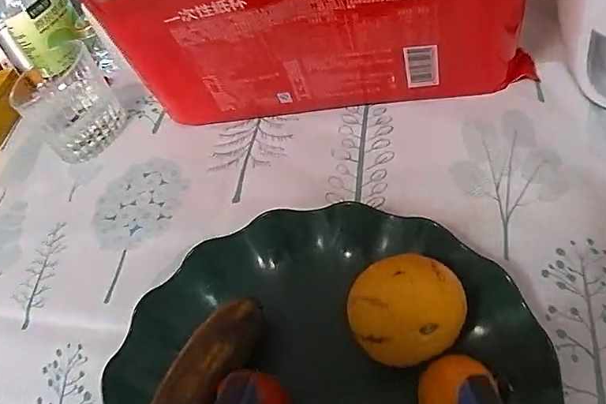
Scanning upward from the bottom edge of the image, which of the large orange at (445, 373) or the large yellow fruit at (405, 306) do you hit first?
the large orange
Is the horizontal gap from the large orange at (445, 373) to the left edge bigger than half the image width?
yes
